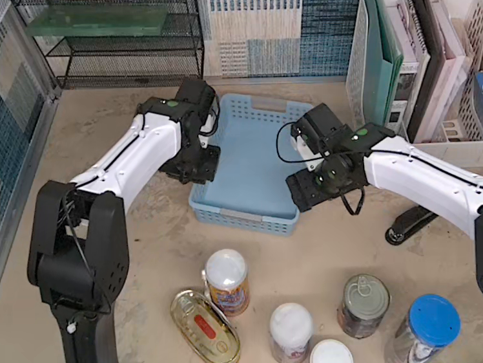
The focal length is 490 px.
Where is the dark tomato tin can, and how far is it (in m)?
(366, 300), 0.784 m
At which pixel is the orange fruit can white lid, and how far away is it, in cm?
(332, 361), 75.9 cm
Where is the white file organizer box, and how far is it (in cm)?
(451, 61), 83.7 cm
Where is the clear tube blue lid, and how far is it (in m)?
(432, 322), 0.662 m
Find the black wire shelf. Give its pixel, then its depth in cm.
(138, 23), 101.9 cm
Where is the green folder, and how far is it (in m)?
(383, 60), 0.830 m
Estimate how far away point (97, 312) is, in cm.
54.3
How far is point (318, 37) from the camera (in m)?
1.178
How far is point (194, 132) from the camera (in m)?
0.734
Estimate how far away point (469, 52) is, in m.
1.000
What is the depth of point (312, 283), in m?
0.905
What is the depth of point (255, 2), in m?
1.107
